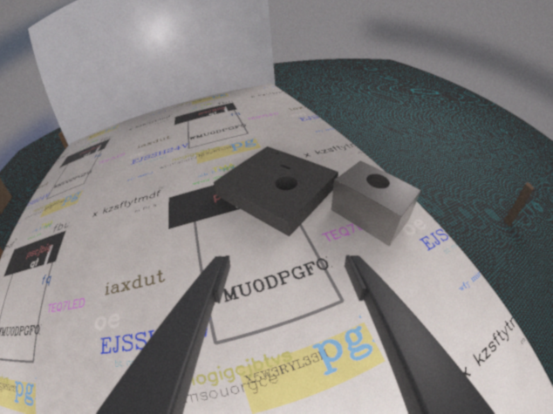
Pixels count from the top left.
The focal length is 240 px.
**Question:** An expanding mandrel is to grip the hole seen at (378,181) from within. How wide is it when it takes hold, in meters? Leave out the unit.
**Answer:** 0.029

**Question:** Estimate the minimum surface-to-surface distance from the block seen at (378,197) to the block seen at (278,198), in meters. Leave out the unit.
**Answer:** 0.017

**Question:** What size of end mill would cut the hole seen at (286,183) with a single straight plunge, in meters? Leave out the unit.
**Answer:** 0.029

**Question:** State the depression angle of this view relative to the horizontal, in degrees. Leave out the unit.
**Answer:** 43

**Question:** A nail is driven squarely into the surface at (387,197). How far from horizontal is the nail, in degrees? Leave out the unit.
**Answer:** 90

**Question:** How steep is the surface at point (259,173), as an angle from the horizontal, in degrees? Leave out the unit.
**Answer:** 0

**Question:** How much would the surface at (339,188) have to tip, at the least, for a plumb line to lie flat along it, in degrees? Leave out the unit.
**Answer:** 1

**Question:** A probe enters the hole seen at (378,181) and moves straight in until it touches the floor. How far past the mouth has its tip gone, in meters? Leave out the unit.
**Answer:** 0.012

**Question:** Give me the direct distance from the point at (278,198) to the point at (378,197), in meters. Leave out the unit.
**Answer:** 0.115

